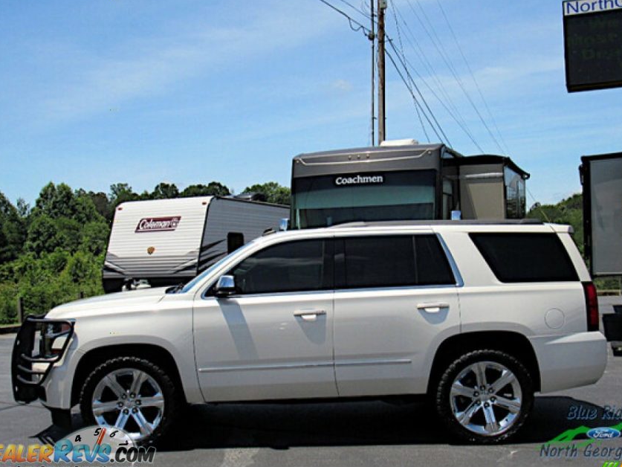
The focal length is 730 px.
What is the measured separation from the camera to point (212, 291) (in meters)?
6.34

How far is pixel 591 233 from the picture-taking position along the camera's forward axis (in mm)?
12415

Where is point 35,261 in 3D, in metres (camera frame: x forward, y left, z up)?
(41.26, 15.62, -1.58)

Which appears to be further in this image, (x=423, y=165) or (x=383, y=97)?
(x=383, y=97)

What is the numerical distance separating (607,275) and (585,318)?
6.33m

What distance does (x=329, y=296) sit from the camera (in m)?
6.30

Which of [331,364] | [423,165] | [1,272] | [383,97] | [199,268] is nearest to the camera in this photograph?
[331,364]

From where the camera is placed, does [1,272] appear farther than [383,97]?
Yes

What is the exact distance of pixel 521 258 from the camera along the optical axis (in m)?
6.53

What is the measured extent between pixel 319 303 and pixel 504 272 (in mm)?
1680

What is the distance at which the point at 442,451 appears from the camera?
6.12m

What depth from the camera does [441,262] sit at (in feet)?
21.2

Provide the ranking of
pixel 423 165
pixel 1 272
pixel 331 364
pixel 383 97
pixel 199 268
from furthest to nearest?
pixel 1 272 → pixel 383 97 → pixel 199 268 → pixel 423 165 → pixel 331 364

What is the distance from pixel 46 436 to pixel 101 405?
3.43ft

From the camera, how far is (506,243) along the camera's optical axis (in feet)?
21.6

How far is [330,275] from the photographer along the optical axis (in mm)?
6408

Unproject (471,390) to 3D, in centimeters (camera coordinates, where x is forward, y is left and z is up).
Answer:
(629, -139, -136)

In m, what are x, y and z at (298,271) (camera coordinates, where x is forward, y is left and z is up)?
(6.45, 0.11, -0.34)

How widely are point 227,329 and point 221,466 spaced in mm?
1125

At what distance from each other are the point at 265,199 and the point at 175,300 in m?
15.9

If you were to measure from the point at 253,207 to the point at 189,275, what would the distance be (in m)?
3.86

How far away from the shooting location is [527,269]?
6492 mm

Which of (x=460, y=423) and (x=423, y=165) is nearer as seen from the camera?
(x=460, y=423)
